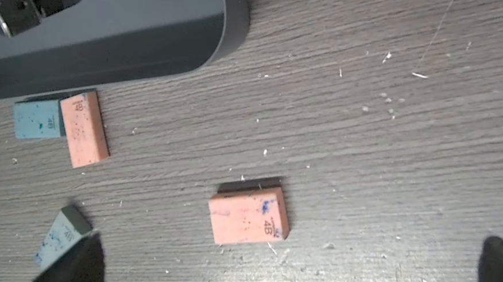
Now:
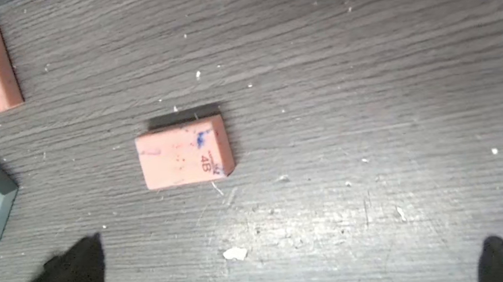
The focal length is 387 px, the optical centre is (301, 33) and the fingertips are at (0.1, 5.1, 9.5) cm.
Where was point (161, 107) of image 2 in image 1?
[230, 175]
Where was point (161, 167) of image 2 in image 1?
[229, 226]
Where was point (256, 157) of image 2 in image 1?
[308, 225]
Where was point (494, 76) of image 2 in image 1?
out of view
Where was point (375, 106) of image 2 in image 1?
[409, 195]
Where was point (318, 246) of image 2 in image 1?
out of view
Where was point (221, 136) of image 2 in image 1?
[281, 206]
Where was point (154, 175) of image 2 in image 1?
[222, 232]
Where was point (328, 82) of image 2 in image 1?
[372, 171]
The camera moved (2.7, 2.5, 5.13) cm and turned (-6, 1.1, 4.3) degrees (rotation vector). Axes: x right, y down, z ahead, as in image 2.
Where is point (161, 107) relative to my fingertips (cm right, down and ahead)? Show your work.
Same point in image 1: (230, 175)
Lens distortion: small
With the camera's turn undone = (230, 175) rotated by (6, -1.1, -4.3) degrees = (234, 136)
Disparity in x = 234 − 161 = 73 px
Pixels from centre = 234 − 301 = -67 px
Depth = (focal length × move right − pixels from centre × move ahead) / disparity = (387 × 2.7 − (-67) × 5.13) / 73 = (1044.9 − (-343.71)) / 73 = 1388.61 / 73 = 19.0 cm
Right of the camera ≈ -6.8 cm
Down from the camera ≈ 3.4 cm
Offset = (right, down, depth) − fingertips = (-6.8, 3.4, 19.0) − (0.1, 5.1, 9.5) = (-6.9, -1.7, 9.5) cm
Between the fingers? no
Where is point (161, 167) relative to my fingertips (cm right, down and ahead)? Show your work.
Same point in image 1: (229, 226)
Lens distortion: small
With the camera's turn undone = (229, 226) rotated by (6, -1.1, -4.3) degrees = (237, 183)
Disparity in x = 237 − 161 = 76 px
Pixels from centre = 237 − 301 = -64 px
Depth = (focal length × move right − pixels from centre × move ahead) / disparity = (387 × 2.7 − (-64) × 5.13) / 76 = (1044.9 − (-328.32)) / 76 = 1373.22 / 76 = 18.1 cm
Right of the camera ≈ -6.5 cm
Down from the camera ≈ 5.8 cm
Offset = (right, down, depth) − fingertips = (-6.5, 5.8, 18.1) − (0.1, 5.1, 9.5) = (-6.6, 0.7, 8.6) cm
Between the fingers? no
